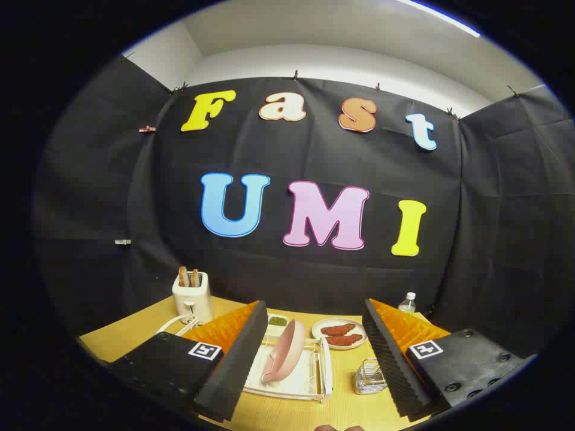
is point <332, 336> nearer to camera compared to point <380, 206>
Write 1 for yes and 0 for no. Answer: 1
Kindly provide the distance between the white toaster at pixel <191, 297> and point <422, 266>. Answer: 1030 mm
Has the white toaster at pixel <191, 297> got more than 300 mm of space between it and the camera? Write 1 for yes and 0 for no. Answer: 1
